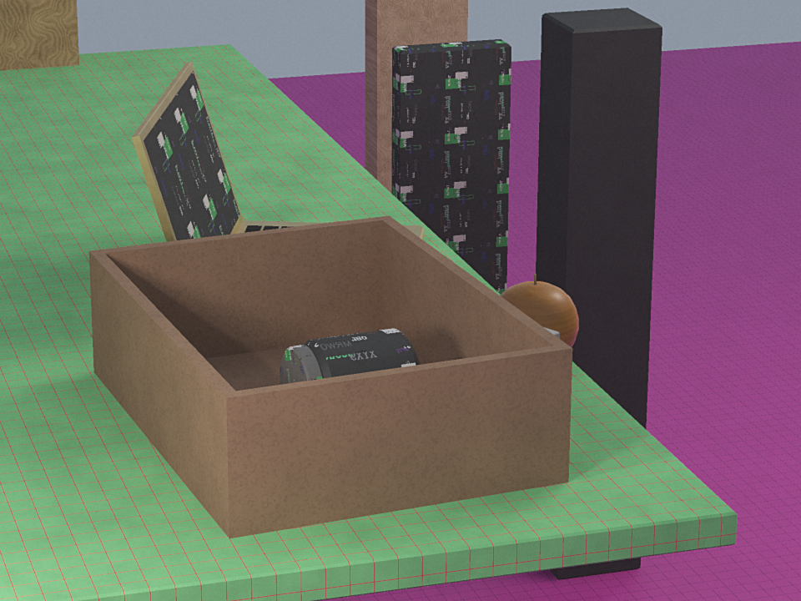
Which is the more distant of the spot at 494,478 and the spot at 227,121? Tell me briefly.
The spot at 227,121 is the farther one.
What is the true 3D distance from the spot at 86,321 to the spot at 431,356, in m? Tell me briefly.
Somewhere around 0.38 metres.
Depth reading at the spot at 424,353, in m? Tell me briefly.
About 2.23 metres.
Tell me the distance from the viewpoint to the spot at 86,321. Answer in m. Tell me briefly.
Approximately 2.37 metres.
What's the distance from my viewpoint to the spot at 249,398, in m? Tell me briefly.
Maybe 1.85 metres.
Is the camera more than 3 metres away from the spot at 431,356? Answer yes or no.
no
